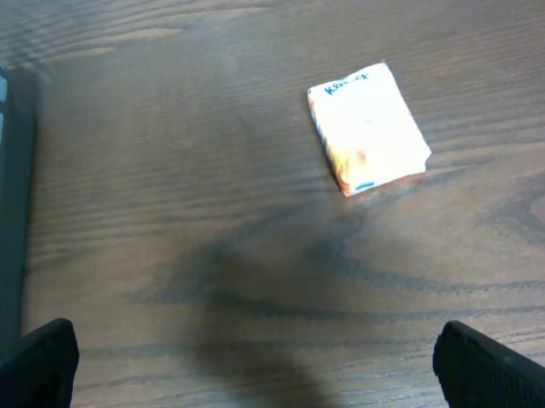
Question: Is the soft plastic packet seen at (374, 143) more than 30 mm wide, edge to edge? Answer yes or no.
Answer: Yes.

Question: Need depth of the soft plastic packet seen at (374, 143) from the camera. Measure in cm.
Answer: 22.5 cm.

